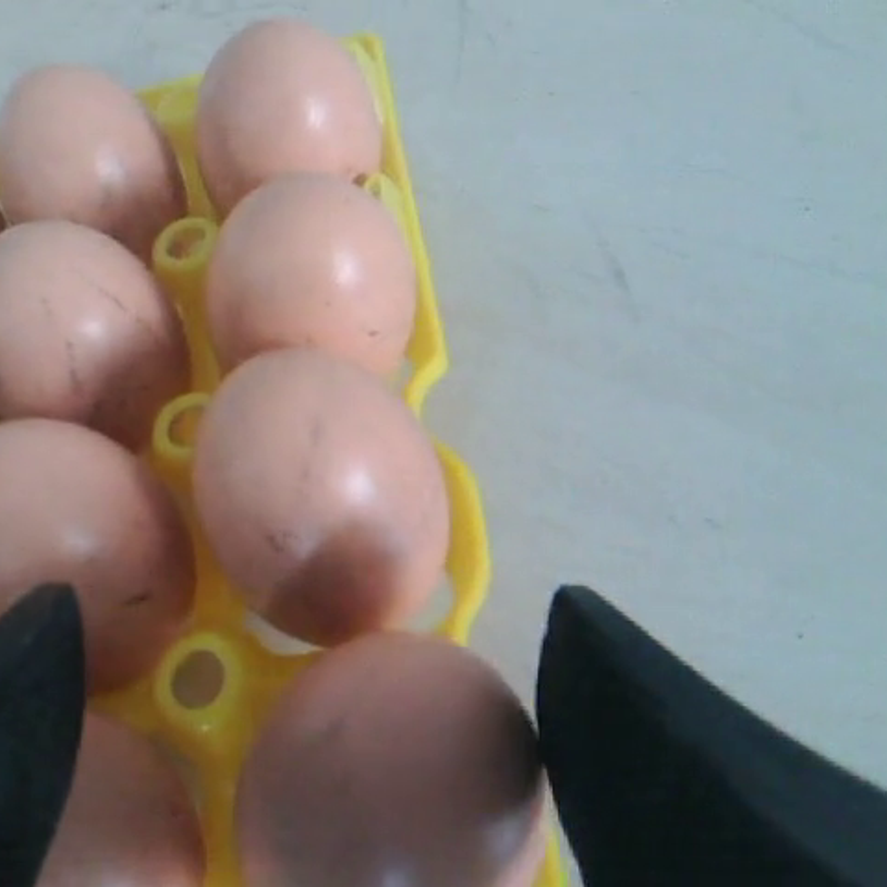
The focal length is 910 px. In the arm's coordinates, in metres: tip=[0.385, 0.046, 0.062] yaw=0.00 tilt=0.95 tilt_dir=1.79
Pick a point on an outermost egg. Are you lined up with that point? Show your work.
Outermost egg: at (379, 767)
Where the gripper would land if lowered straight down: (319, 650)
Offset right in the image ≈ 0.009 m
Offset up in the image ≈ -0.016 m
Image right, in the arm's axes = (cos(yaw), sin(yaw)) = (cos(0.00), sin(0.00)) = (1.000, 0.000)
Image up, in the arm's axes = (-sin(yaw), cos(yaw)) = (0.000, 1.000)
Move = offset right × image right + offset up × image up = 0.009 × (1.000, 0.000) + (-0.016) × (0.000, 1.000) = (0.009, -0.016) m
New position = tip + move = (0.385, 0.046) + (0.009, -0.016) = (0.394, 0.030) m
Distance to move = √(0.009² + (-0.016)²) = 0.018 m
Lined up (within 0.02 m)? 0.018 < 0.02, so yes
